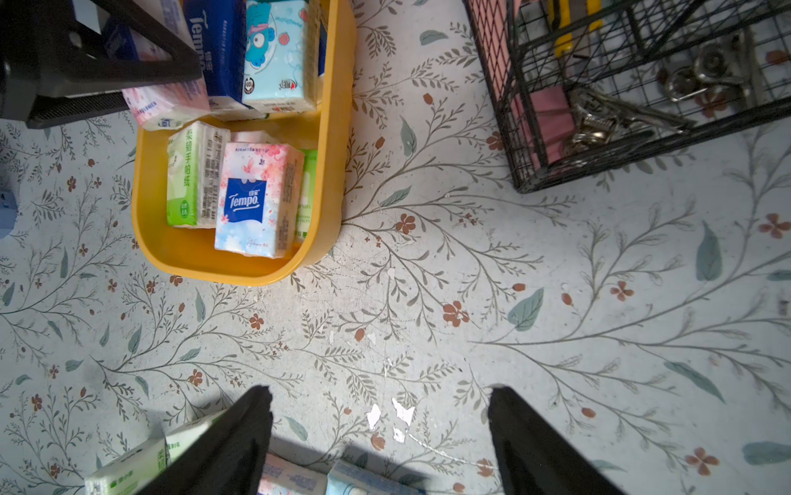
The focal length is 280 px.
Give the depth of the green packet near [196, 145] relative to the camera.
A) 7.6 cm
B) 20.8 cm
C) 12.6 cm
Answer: B
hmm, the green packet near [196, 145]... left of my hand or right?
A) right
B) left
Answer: B
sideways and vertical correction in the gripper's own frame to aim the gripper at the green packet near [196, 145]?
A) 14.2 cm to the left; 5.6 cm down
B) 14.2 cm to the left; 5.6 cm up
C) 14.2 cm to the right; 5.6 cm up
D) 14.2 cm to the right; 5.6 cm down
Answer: B
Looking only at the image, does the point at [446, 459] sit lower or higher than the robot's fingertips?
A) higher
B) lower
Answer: B
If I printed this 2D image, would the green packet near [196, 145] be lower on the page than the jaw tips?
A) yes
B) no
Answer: B
